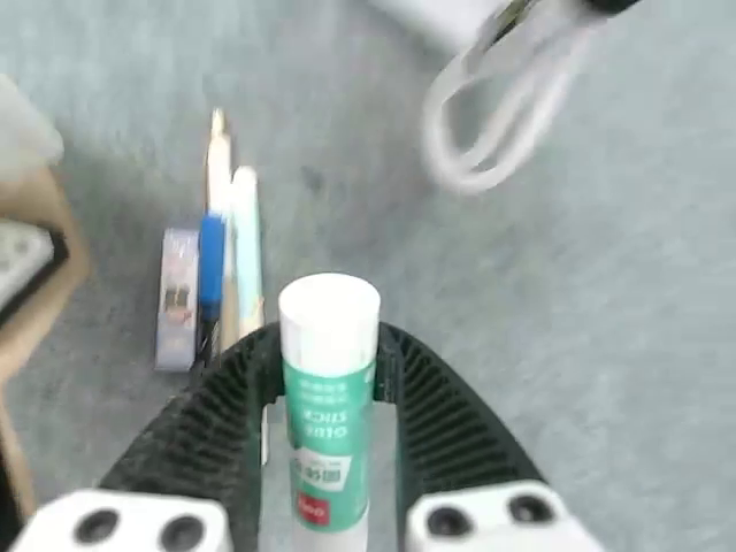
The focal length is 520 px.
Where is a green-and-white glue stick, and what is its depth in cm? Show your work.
Pixel: (328, 403)
Opposite edges: (286, 412), (370, 412)
Span in pixels = 370 - 286 = 84 px
Actual span ~ 2.0 cm
Distance from the camera = focal length * actual span / span in pixels = 520 * 2.0 / 84 = 12.4 cm
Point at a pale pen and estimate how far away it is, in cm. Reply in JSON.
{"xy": [244, 246], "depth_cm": 26.0}
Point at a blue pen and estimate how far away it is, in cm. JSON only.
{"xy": [213, 270], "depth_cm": 24.8}
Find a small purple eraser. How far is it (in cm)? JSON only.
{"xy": [178, 299], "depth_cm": 24.6}
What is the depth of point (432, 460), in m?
0.09
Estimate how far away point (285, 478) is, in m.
0.26
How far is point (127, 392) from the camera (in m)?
0.24
